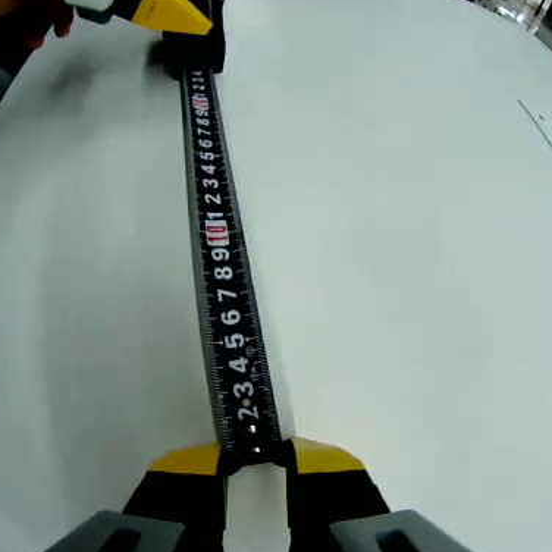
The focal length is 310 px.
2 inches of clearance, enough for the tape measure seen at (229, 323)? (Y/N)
Y
